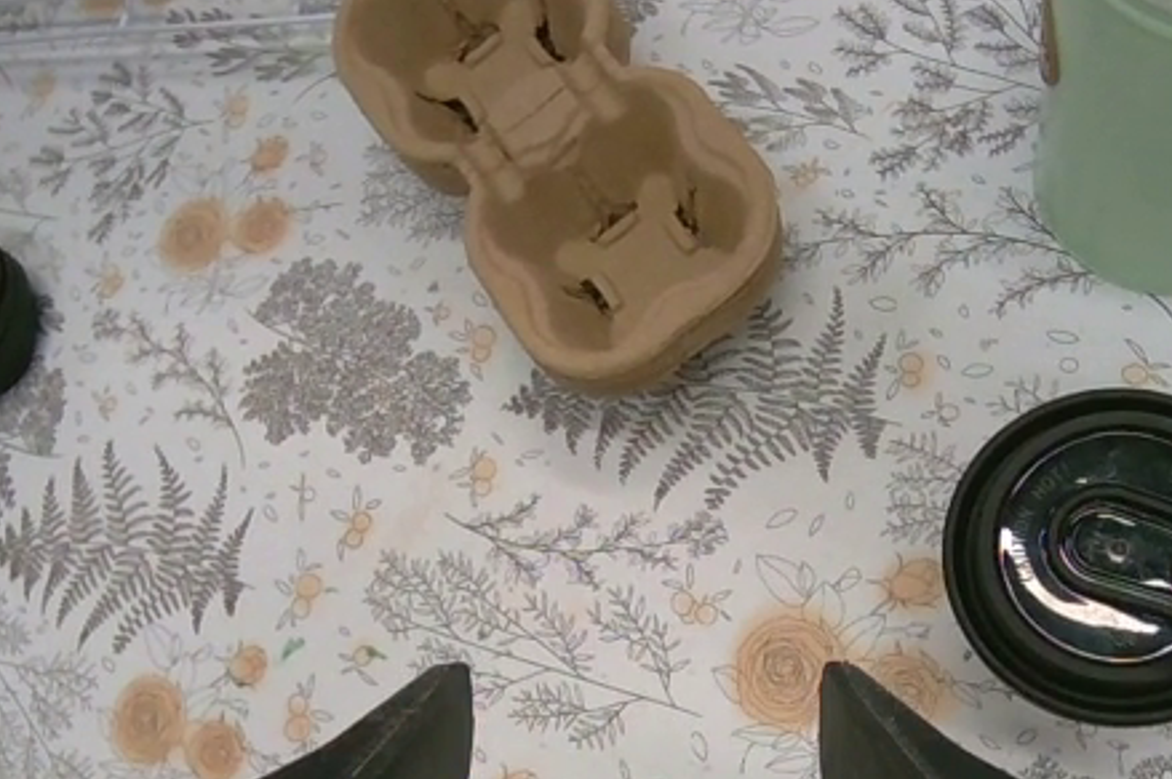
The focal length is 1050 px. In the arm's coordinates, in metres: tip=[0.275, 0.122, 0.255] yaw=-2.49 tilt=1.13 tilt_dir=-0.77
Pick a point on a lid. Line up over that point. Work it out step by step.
Lid: at (1122, 540)
Where the gripper would land: (855, 757)
Error right in the image ≈ 0.082 m
Error up in the image ≈ 0.050 m
Image right, in the arm's axes = (cos(yaw), sin(yaw)) = (cos(-2.49), sin(-2.49)) = (-0.795, -0.606)
Image up, in the arm's axes = (-sin(yaw), cos(yaw)) = (0.606, -0.795)
Move = error right * image right + error up * image up = 0.082 * (-0.795, -0.606) + 0.050 * (0.606, -0.795) = (-0.035, -0.089) m
Target = tip + move = (0.275, 0.122) + (-0.035, -0.089) = (0.240, 0.033) m
Length of the move = sqrt((-0.035)^2 + (-0.089)^2) = 0.096 m
Lined up already (within 0.02 m)? 0.096 >= 0.02, so no
